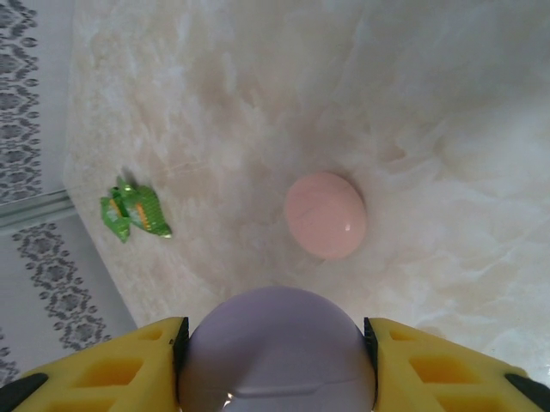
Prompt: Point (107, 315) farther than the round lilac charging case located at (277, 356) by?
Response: 54.6 cm.

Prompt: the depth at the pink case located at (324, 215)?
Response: 17.6 cm.

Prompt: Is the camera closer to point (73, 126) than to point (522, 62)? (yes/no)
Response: No.

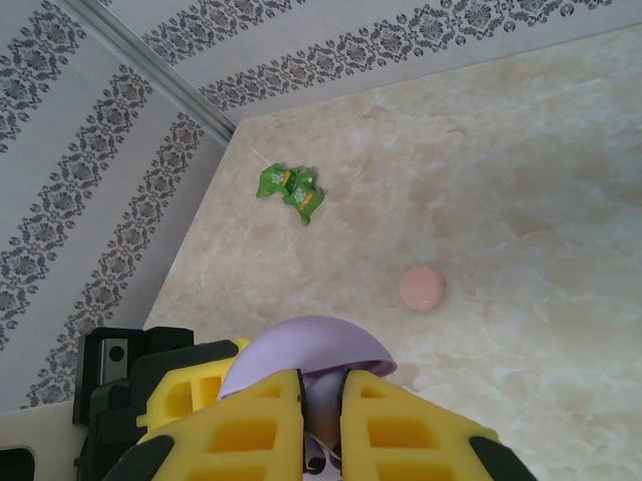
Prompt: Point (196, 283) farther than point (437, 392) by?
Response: 30.9 cm.

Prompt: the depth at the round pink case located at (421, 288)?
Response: 41.1 cm.

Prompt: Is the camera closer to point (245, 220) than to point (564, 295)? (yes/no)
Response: No.

